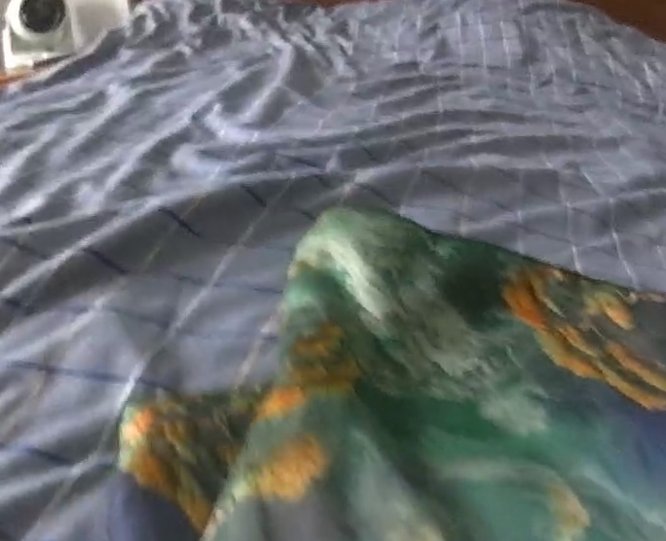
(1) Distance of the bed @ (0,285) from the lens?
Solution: Around 33.7 cm.
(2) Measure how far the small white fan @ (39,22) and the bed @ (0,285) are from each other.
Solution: About 183.4 cm apart.
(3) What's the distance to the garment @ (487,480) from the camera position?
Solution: About 16.9 cm from the camera.
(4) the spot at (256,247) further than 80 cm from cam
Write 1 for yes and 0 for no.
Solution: 0
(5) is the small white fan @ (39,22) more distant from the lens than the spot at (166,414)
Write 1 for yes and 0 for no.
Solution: 1
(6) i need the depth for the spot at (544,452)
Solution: That's 18.3 cm.
